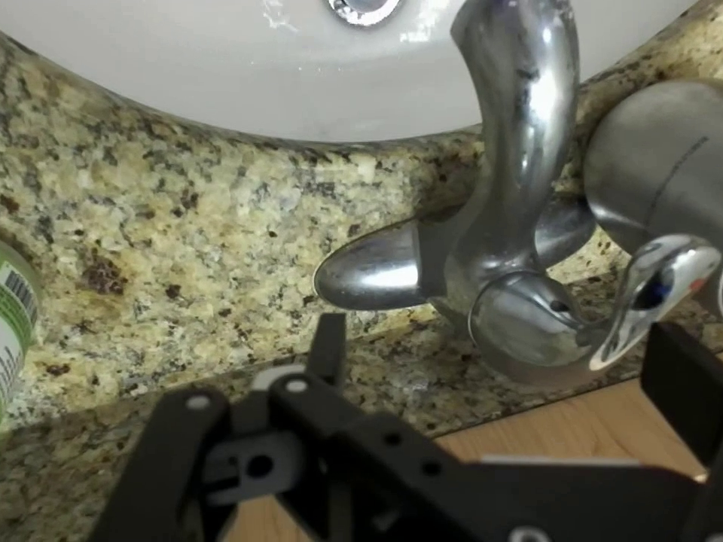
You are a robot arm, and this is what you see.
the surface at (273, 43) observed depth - 362 mm
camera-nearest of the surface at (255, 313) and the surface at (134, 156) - The surface at (134, 156)
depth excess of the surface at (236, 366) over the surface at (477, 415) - 49 mm
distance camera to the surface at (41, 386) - 294 mm
